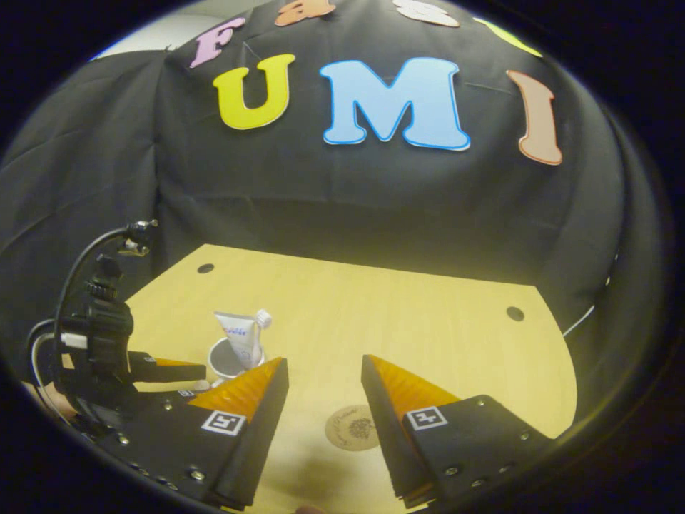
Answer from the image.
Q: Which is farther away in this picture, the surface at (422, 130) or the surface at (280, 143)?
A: The surface at (280, 143) lies farther out.
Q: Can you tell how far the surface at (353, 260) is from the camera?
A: 70.1 cm or so.
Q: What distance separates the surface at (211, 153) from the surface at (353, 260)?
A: 68.7 cm
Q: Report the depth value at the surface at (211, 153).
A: 66.7 cm or so.
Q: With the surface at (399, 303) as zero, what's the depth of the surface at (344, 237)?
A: About 18.9 cm further away.
